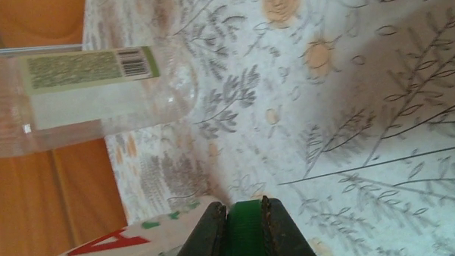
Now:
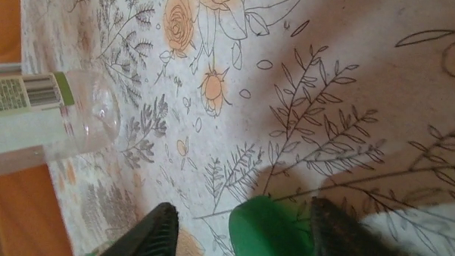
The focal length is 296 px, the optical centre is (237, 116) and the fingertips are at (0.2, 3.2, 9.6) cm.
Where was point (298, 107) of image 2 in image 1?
[425, 71]
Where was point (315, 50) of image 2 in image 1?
[454, 12]
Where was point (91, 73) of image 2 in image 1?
[168, 49]
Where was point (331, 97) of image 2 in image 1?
out of view
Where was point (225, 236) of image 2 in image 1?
[317, 200]
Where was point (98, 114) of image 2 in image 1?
[175, 87]
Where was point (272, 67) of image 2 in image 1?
[396, 32]
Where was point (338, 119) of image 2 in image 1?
out of view
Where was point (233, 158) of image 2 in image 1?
[336, 124]
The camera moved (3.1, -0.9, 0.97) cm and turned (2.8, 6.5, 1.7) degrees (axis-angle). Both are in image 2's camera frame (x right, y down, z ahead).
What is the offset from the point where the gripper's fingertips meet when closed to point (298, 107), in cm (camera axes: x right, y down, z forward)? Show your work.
Same point in image 1: (425, 71)
Lens distortion: small
Corrected for the turn = (425, 71) rotated by (-2.8, -6.5, -1.7) degrees = (379, 83)
Disparity in x = 379 − 298 = 81 px
Pixels from centre = 379 − 237 = 142 px
Depth = (focal length × move right − pixels from centre × move ahead) / disparity = (296 × 3.1 − 142 × 0.97) / 81 = (917.6 − 137.74) / 81 = 779.86 / 81 = 9.6 cm
Right of the camera = (x − centre x) × depth / focal length = (298 − 237) × 9.6 / 296 = 2.0 cm
Down from the camera = (y − centre y) × depth / focal length = (107 − 116) × 9.6 / 296 = -0.3 cm
From the fingertips = (right, down, depth) − fingertips = (2.0, -0.3, 9.6) − (0.2, 3.2, 9.6) = (1.8, -3.5, 0.0) cm
Between the fingers? no
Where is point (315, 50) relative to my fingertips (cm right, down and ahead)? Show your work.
Same point in image 1: (454, 12)
Lens distortion: small
Corrected for the turn = (454, 12) rotated by (-2.8, -6.5, -1.7) degrees = (401, 29)
Disparity in x = 401 − 315 = 86 px
Pixels from centre = 401 − 237 = 164 px
Depth = (focal length × move right − pixels from centre × move ahead) / disparity = (296 × 3.1 − 164 × 0.97) / 86 = (917.6 − 159.08) / 86 = 758.52 / 86 = 8.8 cm
Right of the camera = (x − centre x) × depth / focal length = (315 − 237) × 8.8 / 296 = 2.3 cm
Down from the camera = (y − centre y) × depth / focal length = (50 − 116) × 8.8 / 296 = -2.0 cm
From the fingertips = (right, down, depth) − fingertips = (2.3, -2.0, 8.8) − (0.2, 3.2, 9.6) = (2.1, -5.2, -0.8) cm
Between the fingers? no
